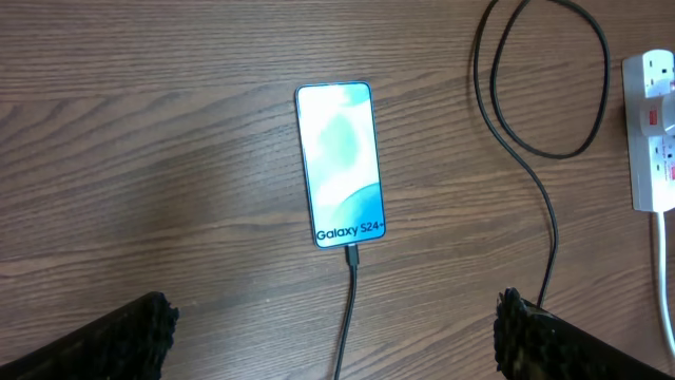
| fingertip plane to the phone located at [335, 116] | 0.26 meters. |
